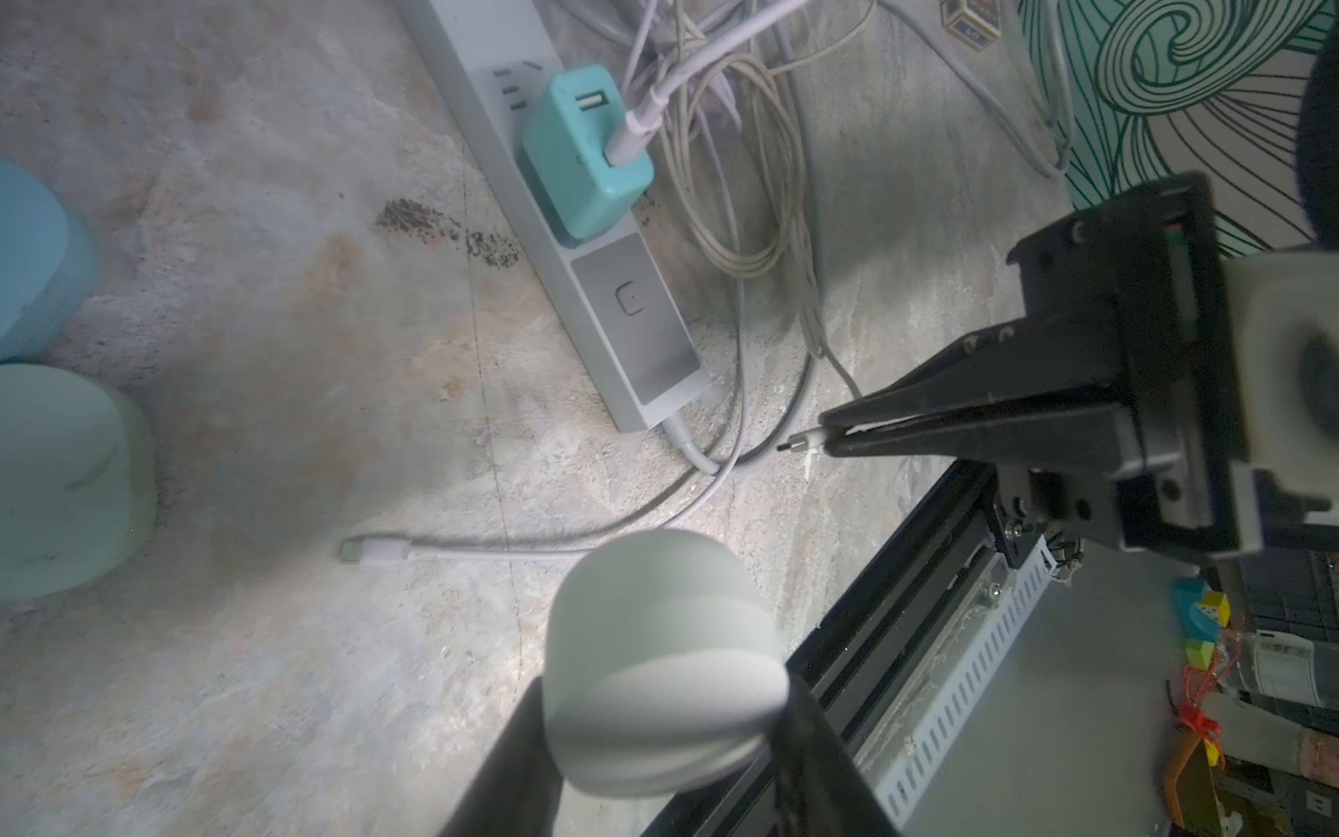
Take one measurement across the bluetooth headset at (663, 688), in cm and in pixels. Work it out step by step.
Actual size ~ 4.5 cm
Endpoints: (644, 530), (677, 792)
Size in the image = sqrt((677 - 644)**2 + (792 - 530)**2) = 264 px
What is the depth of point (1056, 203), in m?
0.489
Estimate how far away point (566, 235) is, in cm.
19.5
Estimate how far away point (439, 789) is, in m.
0.189
